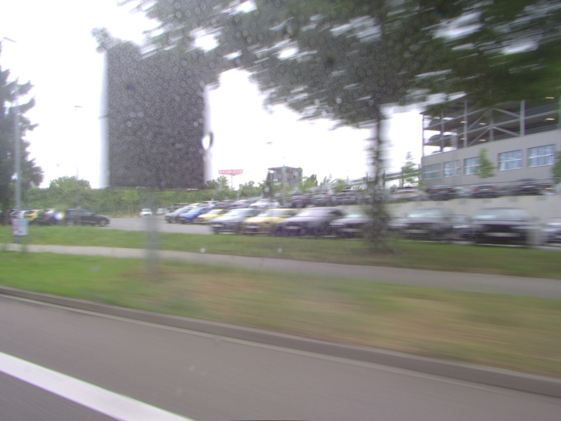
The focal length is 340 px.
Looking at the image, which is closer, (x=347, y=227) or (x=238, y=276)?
(x=238, y=276)

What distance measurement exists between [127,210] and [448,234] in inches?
2557

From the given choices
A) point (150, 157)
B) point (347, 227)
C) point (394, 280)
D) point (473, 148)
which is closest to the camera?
point (394, 280)

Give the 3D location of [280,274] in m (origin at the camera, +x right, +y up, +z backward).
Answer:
(0.00, -1.38, -7.72)

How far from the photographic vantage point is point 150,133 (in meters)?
7.26

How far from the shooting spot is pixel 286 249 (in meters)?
12.0

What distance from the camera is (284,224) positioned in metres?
15.4

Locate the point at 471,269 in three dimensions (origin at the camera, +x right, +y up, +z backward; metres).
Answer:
(4.37, -1.32, -8.04)

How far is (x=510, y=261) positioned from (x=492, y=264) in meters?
0.55

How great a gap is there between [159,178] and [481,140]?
84150 mm

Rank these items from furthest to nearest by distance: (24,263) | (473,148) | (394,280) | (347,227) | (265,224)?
(473,148)
(265,224)
(347,227)
(24,263)
(394,280)

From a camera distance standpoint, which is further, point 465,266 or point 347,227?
point 347,227

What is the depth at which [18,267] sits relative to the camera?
29.6 feet

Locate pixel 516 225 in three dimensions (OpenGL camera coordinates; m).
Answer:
(7.36, -0.44, -11.02)

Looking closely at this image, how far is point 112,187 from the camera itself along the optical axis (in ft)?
22.9

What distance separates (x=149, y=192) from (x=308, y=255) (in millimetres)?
4966

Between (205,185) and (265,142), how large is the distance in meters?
7.49

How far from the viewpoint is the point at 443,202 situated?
2612cm

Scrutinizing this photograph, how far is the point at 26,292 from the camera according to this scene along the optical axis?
6.60 meters

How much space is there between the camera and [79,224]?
24.2 m

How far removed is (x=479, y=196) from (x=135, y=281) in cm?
2600

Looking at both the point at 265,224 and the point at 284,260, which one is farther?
the point at 265,224

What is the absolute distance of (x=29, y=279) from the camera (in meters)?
7.32
